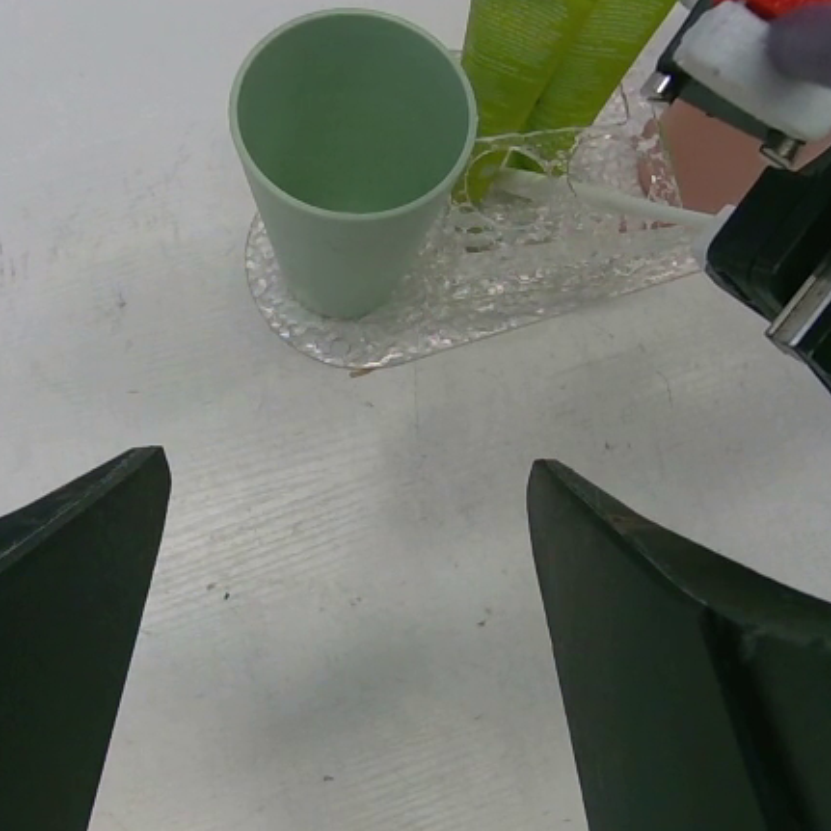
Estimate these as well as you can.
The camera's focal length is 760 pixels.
Query: Fingertips: closer than 10 cm to the green cup located at (355, 164)? True or false?
Result: False.
